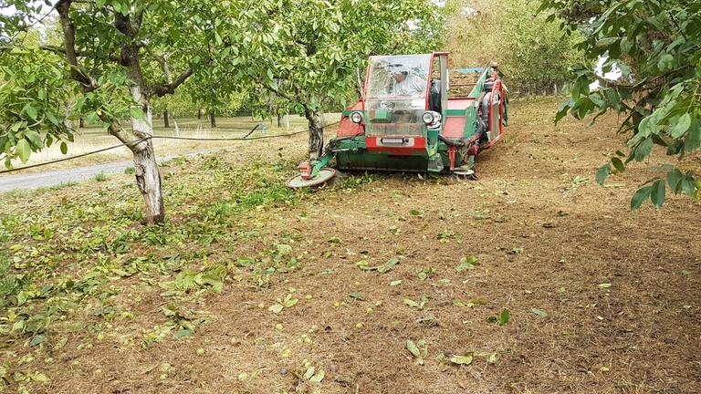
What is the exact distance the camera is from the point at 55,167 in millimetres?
17328

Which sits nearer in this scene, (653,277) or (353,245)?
(653,277)

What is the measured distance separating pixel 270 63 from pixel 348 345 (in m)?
4.42

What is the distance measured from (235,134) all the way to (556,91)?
2200 cm

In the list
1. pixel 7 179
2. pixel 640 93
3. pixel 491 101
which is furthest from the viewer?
pixel 7 179

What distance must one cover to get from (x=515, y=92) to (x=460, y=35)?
979 cm

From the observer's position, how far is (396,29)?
1252cm

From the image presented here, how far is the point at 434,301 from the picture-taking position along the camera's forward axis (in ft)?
15.1

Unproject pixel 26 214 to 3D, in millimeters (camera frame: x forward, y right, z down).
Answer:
(9008, -5972, 329)

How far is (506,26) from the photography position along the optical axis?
85.0 ft

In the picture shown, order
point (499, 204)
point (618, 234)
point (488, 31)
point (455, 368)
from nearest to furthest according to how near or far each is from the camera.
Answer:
point (455, 368)
point (618, 234)
point (499, 204)
point (488, 31)

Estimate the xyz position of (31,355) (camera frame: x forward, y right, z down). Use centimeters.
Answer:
(387, -253, 125)

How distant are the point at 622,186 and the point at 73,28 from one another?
8630 millimetres

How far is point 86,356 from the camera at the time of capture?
3.85 metres

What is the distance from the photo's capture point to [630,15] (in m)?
2.23

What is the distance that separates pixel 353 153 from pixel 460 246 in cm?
454

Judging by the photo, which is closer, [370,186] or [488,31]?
[370,186]

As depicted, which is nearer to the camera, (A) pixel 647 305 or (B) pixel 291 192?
(A) pixel 647 305

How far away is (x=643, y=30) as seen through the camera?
2369 mm

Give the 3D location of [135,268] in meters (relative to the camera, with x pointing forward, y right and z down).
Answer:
(5.56, -2.45, 0.82)

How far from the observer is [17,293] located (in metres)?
5.09

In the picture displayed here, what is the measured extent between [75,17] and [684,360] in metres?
7.02

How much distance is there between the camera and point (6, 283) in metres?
5.11
